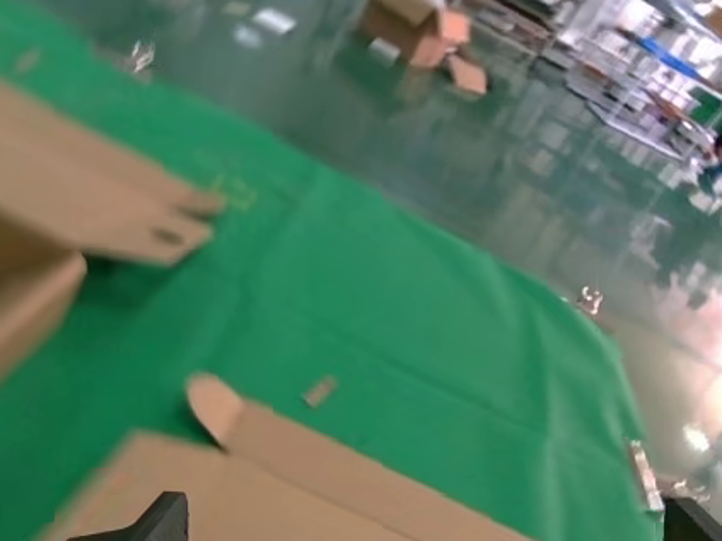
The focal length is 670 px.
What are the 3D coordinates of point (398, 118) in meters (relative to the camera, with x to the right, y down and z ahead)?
(0.203, -0.816, 3.542)

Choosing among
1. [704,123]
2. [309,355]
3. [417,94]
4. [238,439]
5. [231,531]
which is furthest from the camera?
[704,123]

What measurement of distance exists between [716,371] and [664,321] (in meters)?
0.31

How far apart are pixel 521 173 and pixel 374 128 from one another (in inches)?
39.52

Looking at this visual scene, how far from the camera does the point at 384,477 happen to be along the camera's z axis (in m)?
0.43

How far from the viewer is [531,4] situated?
6014 mm

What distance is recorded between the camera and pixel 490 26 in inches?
243.87

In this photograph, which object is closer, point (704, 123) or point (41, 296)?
point (41, 296)

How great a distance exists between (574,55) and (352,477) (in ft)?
20.46

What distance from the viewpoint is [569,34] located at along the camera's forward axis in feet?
19.52

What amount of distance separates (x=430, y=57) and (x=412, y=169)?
1.39 m

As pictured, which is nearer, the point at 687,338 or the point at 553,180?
the point at 687,338

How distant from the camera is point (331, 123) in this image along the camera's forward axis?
3095 mm

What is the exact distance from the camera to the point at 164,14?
3.16 meters

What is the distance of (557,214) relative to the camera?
11.833ft

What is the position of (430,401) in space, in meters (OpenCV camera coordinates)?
(0.053, 0.099, 0.512)

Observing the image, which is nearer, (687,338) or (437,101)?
(687,338)

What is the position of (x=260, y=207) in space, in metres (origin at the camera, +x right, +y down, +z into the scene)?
(-0.093, -0.059, 0.622)

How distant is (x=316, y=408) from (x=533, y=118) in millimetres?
4584

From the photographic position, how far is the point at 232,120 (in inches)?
28.91

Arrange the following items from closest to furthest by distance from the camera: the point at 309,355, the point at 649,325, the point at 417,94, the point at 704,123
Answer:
1. the point at 309,355
2. the point at 649,325
3. the point at 417,94
4. the point at 704,123

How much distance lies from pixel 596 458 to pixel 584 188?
387.7 centimetres

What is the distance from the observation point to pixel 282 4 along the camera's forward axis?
418.3cm
